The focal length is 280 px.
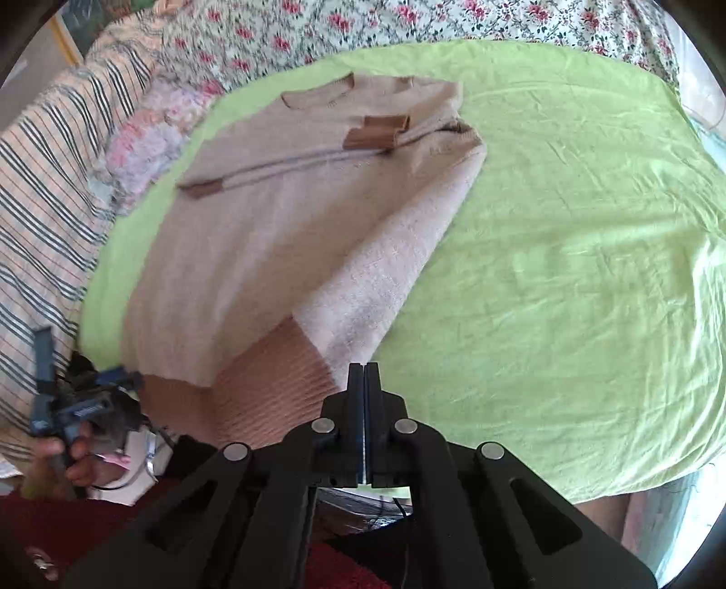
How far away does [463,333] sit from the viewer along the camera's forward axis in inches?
7.20

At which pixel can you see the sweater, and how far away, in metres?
(282, 236), 0.267 metres

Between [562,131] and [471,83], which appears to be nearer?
[562,131]

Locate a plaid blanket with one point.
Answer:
[41, 181]

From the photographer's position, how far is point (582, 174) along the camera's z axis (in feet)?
0.655

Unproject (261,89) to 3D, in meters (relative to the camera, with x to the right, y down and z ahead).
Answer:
(-0.228, -0.487, 0.481)

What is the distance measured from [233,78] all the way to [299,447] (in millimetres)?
816

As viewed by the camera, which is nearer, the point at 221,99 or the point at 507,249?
the point at 507,249

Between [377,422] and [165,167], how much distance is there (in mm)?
755

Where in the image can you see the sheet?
(566, 253)

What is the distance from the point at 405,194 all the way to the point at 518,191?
106mm

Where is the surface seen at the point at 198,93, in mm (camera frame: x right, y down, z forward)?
(-447, -574, 521)

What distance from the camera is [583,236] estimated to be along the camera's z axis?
17.6 cm

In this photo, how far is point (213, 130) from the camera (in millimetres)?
491

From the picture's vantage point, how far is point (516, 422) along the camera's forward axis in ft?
0.489

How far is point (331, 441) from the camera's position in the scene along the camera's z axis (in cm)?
7.3

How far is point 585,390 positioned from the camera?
0.457ft

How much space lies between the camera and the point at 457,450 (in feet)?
0.230

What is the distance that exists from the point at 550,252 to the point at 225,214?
352 millimetres

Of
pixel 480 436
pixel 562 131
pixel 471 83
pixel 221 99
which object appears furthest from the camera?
pixel 221 99
